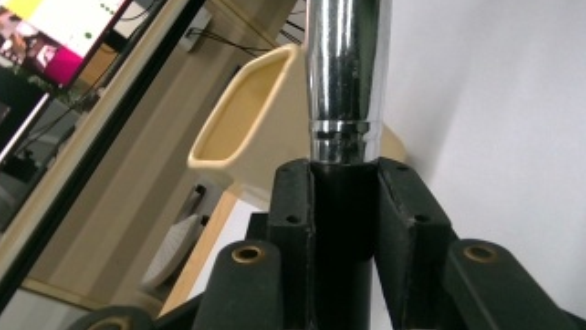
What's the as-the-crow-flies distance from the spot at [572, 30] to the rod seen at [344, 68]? Around 0.205 metres.
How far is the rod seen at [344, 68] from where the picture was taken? About 0.089 metres from the camera.
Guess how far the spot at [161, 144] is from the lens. About 1.426 metres from the camera.
